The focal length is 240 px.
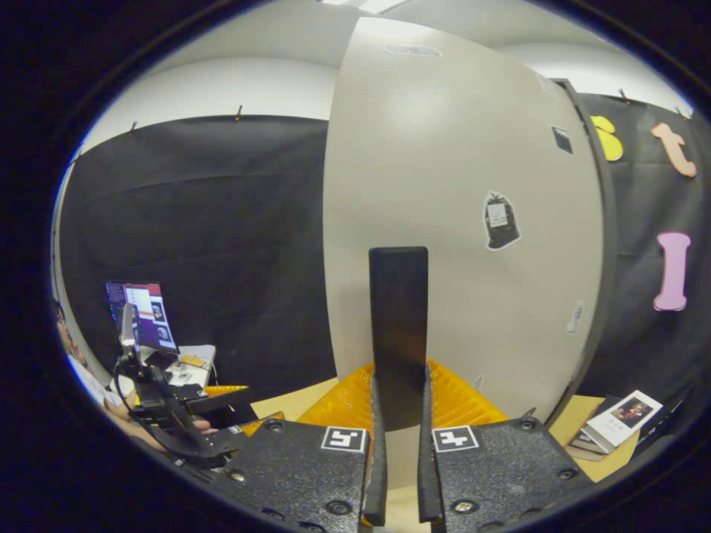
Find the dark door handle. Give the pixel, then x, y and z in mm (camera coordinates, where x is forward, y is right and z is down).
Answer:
(398, 326), at (112, 21, 33)

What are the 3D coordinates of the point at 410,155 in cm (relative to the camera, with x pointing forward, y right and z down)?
(13.2, 3.2, -8.0)

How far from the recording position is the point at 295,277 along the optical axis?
1.914 feet

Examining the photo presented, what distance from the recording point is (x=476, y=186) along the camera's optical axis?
0.440 feet

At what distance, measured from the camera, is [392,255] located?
4.27 inches

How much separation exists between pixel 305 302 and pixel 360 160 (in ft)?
1.677

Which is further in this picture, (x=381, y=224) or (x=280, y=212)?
(x=280, y=212)

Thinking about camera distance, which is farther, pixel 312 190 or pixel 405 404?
pixel 312 190

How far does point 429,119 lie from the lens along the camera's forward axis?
0.420 feet

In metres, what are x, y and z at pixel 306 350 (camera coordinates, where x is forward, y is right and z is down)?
(0.588, -0.139, 0.250)

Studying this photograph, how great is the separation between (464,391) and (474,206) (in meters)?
0.126

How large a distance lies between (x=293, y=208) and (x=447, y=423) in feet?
1.943

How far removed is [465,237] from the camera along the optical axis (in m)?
0.139

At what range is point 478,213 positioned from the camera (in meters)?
0.137

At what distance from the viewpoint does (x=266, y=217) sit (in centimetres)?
55.0

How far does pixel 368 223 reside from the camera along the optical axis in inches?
5.30

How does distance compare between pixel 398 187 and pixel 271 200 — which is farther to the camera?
pixel 271 200
